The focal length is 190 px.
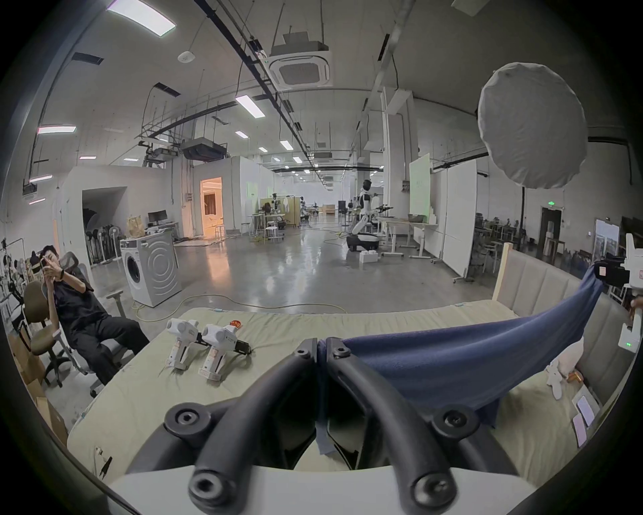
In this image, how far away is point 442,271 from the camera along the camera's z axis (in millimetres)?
2792

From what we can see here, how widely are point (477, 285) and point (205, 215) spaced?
8.078 metres

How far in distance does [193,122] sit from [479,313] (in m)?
8.459

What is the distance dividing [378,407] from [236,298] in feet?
7.658

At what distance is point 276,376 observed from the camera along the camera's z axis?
0.068 meters

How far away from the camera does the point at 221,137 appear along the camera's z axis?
534.2 centimetres

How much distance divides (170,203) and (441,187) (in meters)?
8.211

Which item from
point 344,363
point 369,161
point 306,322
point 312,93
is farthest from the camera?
point 369,161

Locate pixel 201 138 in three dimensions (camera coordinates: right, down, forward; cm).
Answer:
(-385.3, -381.3, 445.7)

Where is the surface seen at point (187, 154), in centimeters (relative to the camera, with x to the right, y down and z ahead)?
(-458.1, -352.7, 474.3)

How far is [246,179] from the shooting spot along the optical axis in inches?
245.70

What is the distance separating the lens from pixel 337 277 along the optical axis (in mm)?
2746

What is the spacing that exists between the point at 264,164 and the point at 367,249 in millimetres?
5818

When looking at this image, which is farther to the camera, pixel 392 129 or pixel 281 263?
pixel 392 129

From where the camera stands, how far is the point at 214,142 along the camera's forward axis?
5120 mm

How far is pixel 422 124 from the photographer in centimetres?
490.4

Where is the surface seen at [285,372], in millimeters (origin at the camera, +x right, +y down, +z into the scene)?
(-16, 49, 71)

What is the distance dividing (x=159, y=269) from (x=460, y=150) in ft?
30.877

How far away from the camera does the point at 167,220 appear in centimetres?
541.6

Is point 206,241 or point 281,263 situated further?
point 206,241

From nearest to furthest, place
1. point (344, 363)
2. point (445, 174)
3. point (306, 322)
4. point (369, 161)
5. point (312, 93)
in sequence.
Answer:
point (344, 363) → point (306, 322) → point (445, 174) → point (312, 93) → point (369, 161)

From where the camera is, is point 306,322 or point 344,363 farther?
point 306,322

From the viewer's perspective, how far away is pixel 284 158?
6.801 m
